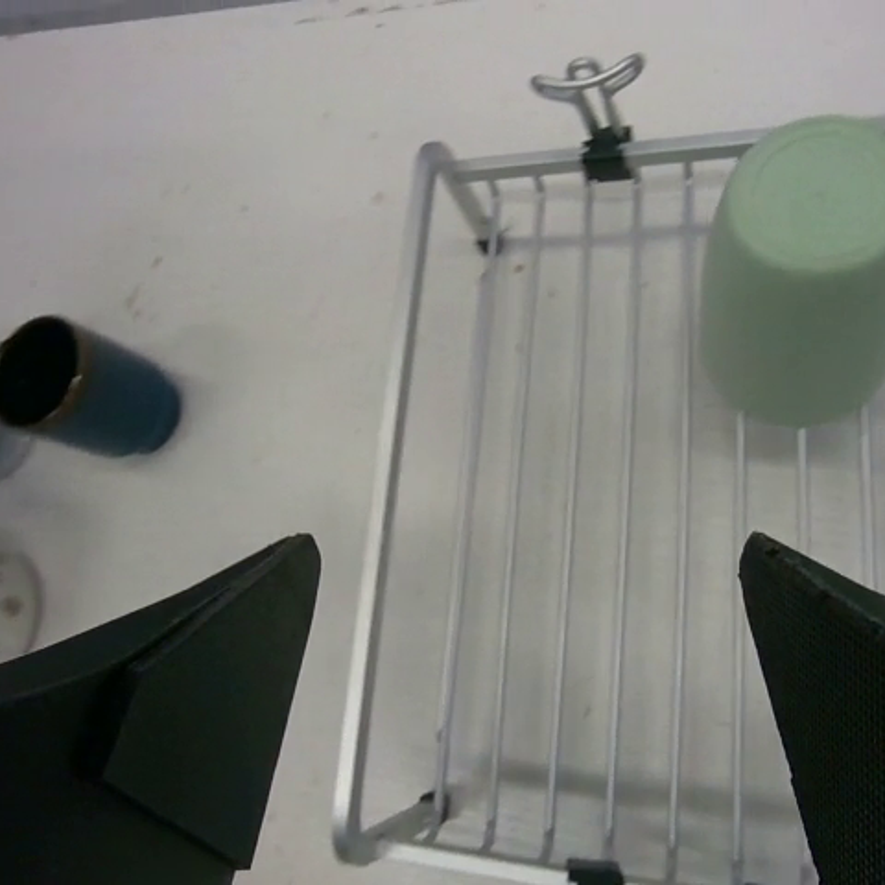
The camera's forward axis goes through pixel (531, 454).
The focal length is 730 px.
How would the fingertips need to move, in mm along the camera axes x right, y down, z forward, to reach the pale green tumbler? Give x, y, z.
(80, -72, 50)
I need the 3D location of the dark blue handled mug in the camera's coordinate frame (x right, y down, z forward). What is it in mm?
(-269, -50, 396)
